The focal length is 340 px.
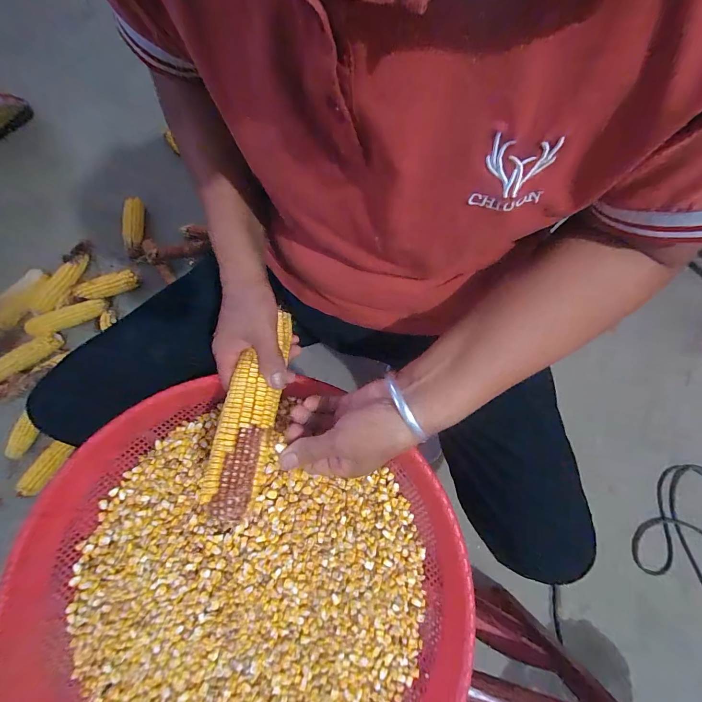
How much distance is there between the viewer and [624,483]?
2.576 ft

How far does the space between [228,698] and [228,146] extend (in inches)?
21.83

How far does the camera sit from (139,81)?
1547 mm

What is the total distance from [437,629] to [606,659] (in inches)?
24.72

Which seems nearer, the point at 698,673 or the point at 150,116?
the point at 698,673

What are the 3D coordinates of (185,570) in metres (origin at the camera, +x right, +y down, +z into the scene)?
(-0.182, 0.242, 0.371)

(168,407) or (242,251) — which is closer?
(242,251)

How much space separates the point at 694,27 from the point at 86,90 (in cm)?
197.5

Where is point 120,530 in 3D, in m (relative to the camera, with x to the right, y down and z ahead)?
(-0.266, 0.207, 0.389)

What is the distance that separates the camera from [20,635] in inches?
13.37

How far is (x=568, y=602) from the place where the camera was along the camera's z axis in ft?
2.327

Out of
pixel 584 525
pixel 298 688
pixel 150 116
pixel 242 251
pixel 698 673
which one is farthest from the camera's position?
pixel 150 116

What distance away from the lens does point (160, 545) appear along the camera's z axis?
1.250 feet

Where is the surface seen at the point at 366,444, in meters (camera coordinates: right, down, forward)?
(0.012, 0.071, 0.258)

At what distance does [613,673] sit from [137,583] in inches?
36.88

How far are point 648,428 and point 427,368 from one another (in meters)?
0.861

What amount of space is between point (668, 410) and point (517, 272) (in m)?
0.866

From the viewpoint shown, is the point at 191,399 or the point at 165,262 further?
the point at 165,262

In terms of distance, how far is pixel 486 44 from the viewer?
13.4cm

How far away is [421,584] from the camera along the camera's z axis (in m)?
0.393

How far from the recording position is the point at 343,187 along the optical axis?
0.225 m

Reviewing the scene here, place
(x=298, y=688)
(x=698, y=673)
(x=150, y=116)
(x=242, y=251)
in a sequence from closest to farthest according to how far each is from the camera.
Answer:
(x=242, y=251)
(x=298, y=688)
(x=698, y=673)
(x=150, y=116)

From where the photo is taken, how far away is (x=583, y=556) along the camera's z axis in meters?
0.400
